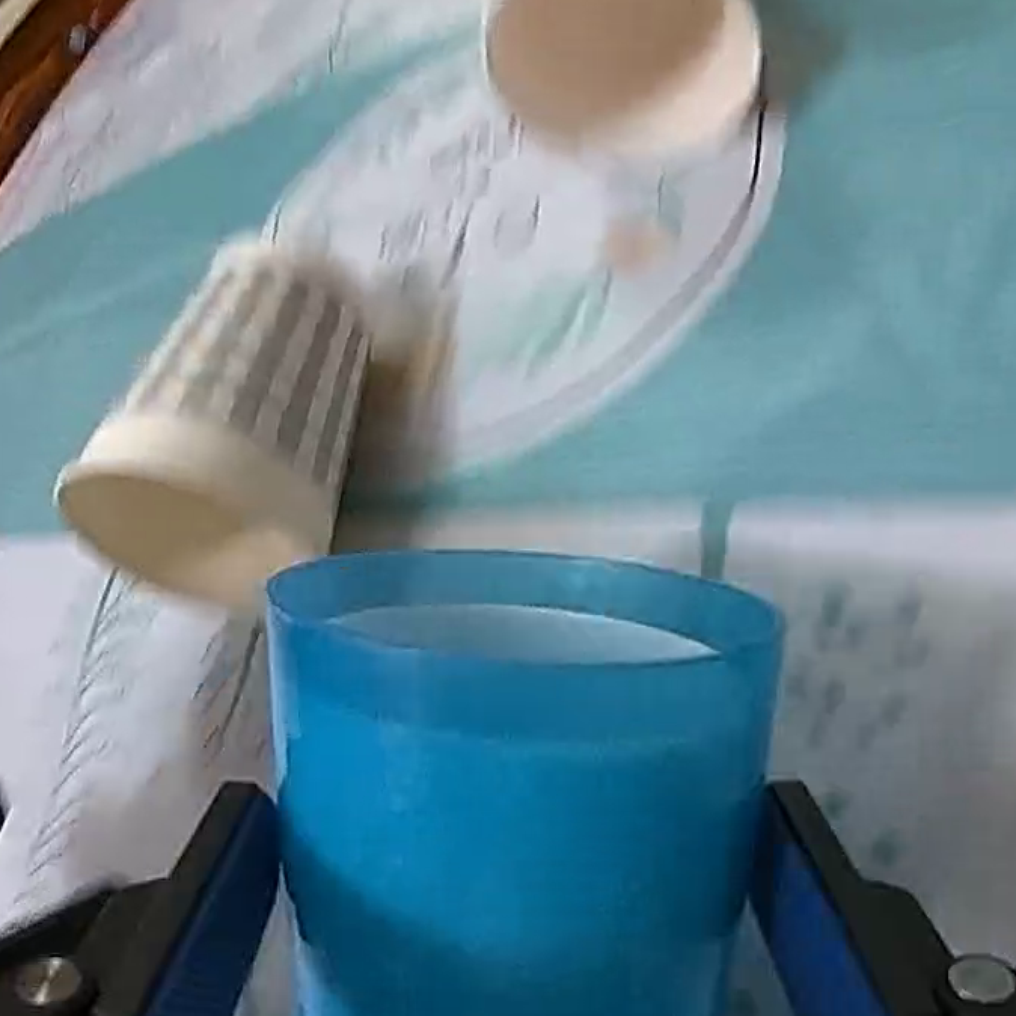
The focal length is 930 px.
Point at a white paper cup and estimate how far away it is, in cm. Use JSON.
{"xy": [219, 466], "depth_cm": 19.1}
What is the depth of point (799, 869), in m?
0.100
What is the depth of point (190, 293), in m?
0.349
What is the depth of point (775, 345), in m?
0.198
